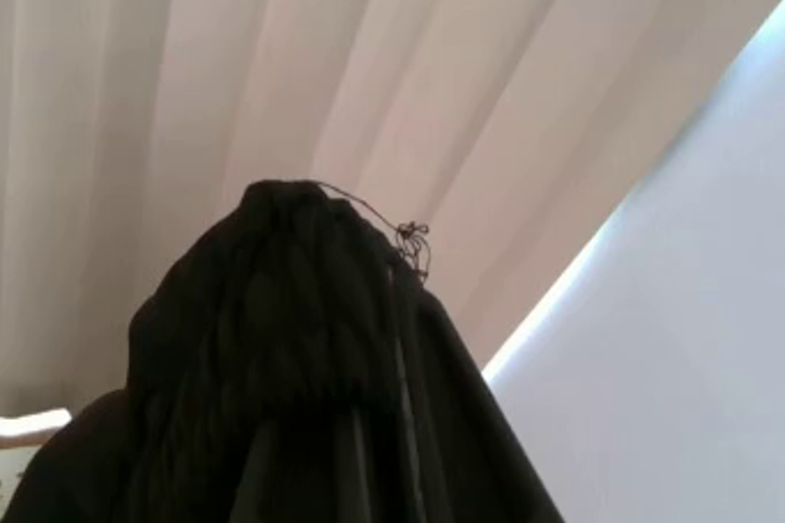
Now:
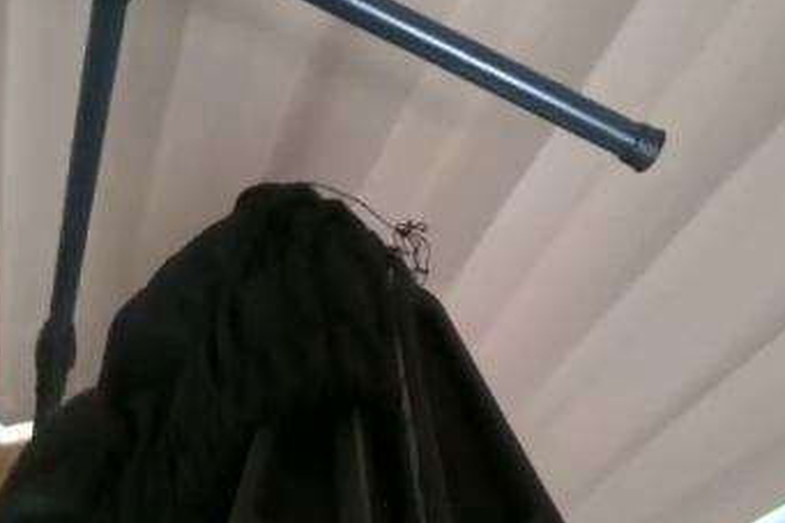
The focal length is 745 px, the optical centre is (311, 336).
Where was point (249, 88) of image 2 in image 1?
out of view
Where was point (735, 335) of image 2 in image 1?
[468, 84]
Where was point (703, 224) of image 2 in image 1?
out of view
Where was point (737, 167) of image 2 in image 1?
out of view
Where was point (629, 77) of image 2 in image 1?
out of view
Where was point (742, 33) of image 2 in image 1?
out of view
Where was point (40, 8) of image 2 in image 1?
out of view
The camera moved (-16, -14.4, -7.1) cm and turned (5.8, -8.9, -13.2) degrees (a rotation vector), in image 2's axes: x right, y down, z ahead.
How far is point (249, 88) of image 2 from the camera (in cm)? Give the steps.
Same point in image 1: out of view, so can't triangulate
Estimated depth ~ 85.8 cm
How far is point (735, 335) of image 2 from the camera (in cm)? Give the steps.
Same point in image 1: (468, 84)
Lens distortion: small
With the camera's turn undone = (468, 84) rotated by (-5.8, 8.9, 13.2) degrees = (634, 211)
Shift in y = 211 - 335 = -124 px
Pixels from centre = 211 - 336 = -125 px
Depth = (focal length * move down - pixels from centre * move ahead) / shift = (745 * (-14.4) - (-125) * (-7.1)) / (-124) = (-10728 - 887.5) / (-124) = -11615.5 / (-124) = 93.7 cm
